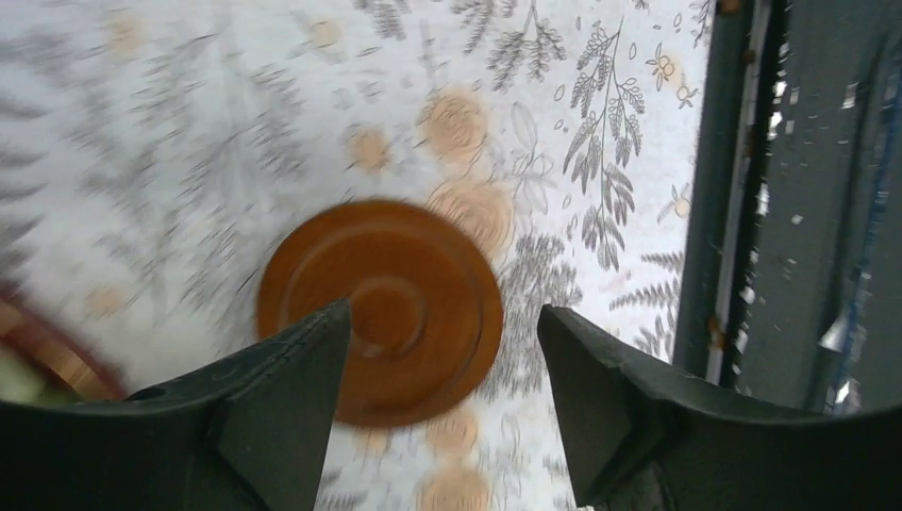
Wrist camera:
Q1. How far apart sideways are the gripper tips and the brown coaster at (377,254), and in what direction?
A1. left: 1.2 in

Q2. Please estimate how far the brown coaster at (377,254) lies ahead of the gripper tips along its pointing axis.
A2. 1.9 in

